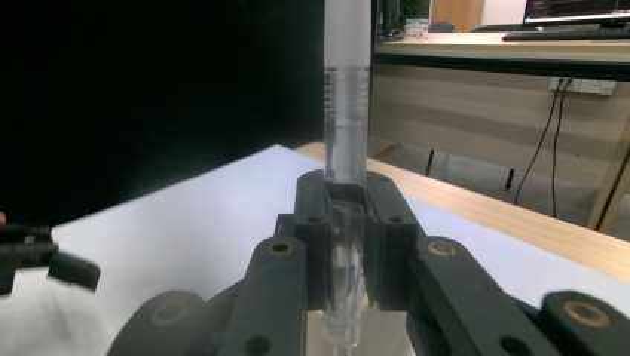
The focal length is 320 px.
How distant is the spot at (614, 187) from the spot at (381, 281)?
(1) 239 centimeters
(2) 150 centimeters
2
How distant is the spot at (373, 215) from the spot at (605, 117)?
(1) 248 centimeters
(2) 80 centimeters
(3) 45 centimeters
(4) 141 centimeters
4
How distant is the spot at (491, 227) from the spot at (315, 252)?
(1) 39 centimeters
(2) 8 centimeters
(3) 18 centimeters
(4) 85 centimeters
1
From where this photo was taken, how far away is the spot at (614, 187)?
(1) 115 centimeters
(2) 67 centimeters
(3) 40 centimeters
1
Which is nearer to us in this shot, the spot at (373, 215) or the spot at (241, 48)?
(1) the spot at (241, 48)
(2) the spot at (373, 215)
2
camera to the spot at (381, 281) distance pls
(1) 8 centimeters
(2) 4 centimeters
1
